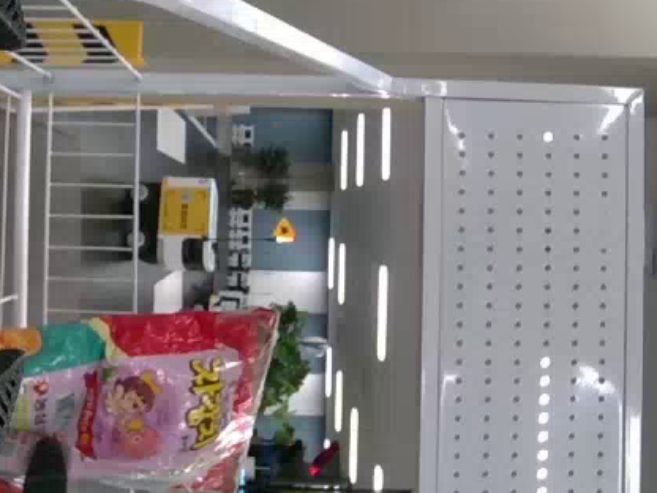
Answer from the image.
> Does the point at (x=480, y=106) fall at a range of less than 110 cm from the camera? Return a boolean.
True
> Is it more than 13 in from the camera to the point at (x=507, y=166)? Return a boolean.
True
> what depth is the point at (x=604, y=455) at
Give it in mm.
About 571 mm
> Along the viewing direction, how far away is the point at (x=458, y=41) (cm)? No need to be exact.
About 155 cm
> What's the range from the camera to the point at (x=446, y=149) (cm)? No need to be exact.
About 54 cm
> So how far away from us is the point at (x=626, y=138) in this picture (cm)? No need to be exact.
About 55 cm
